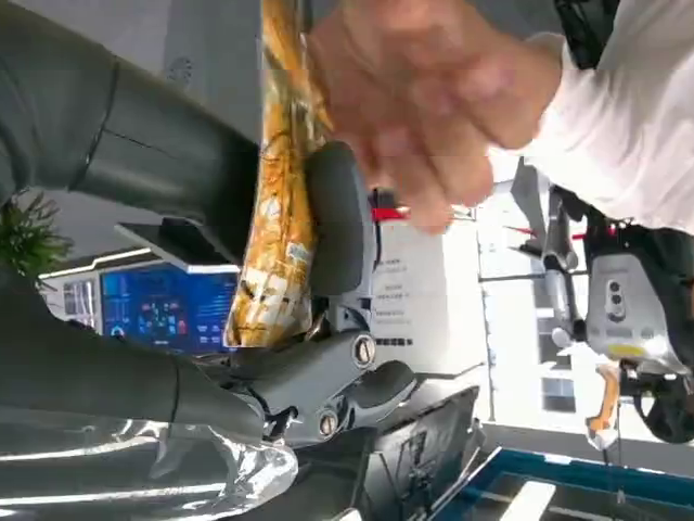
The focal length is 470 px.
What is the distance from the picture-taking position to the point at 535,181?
11.447ft

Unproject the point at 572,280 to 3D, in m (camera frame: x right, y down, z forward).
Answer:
(0.870, 0.078, 1.873)

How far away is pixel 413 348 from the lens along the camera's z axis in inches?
219.22

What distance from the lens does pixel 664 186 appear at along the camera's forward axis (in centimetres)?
62.9

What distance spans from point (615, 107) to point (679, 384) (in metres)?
1.364

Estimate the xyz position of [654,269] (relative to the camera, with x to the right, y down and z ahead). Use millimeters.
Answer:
(939, 29, 1490)

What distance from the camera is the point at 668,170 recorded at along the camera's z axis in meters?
0.617

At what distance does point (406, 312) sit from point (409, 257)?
646 millimetres

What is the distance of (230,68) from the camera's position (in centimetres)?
124.9

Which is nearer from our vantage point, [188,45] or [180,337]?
[188,45]

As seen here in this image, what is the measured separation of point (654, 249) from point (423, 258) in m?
4.010

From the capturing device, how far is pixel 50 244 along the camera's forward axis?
8.379ft

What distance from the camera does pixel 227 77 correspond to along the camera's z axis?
4.068ft

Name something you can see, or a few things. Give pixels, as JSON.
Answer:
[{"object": "yellow-orange patterned card", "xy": [283, 206]}]

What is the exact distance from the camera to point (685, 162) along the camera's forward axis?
2.000 ft

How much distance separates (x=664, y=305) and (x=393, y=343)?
4362 millimetres
